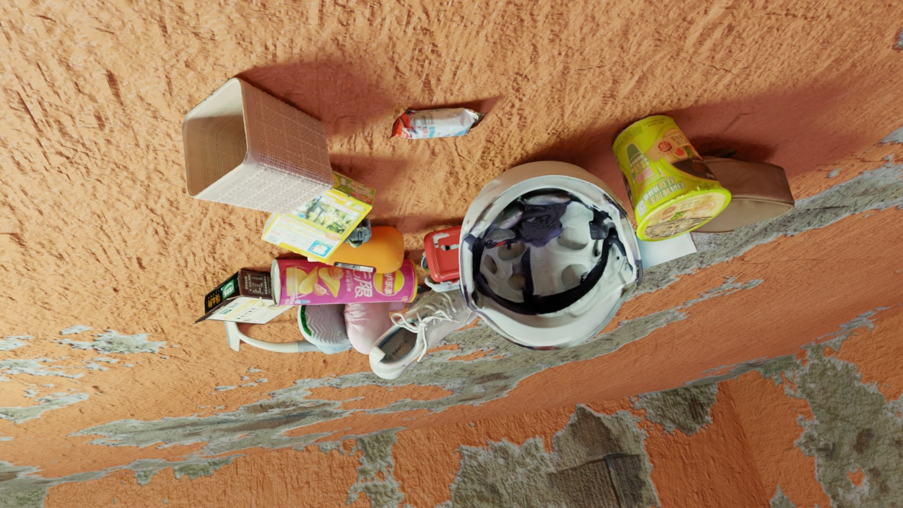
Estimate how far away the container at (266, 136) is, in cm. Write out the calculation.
Edges: (182, 148), (328, 148)
True span parallel to the image plane ≈ 13.9 cm
Apparent span = 328 − 182 = 146 px
Focal length ≈ 650 px
Distance from the camera = focal length × true span / apparent span = 650 × 13.9 / 146 = 61.9 cm
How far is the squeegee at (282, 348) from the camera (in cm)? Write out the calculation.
Edges: (225, 327), (350, 348)
True span parallel to the image plane ≈ 23.1 cm
Apparent span = √((350 − 225)² + (348 − 327)²) = 127 px
Distance from the camera = focal length × true span / apparent span = 650 × 23.1 / 127 = 118.2 cm
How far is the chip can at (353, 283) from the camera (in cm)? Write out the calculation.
Edges: (271, 282), (417, 282)
True span parallel to the image plane ≈ 21.9 cm
Apparent span = 417 − 271 = 146 px
Distance from the camera = focal length × true span / apparent span = 650 × 21.9 / 146 = 97.5 cm
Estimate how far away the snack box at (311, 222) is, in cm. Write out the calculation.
Edges: (286, 249), (355, 180)
True span parallel to the image plane ≈ 11.6 cm
Apparent span = √((355 − 286)² + (249 − 180)²) = 98 px
Distance from the camera = focal length × true span / apparent span = 650 × 11.6 / 98 = 76.9 cm
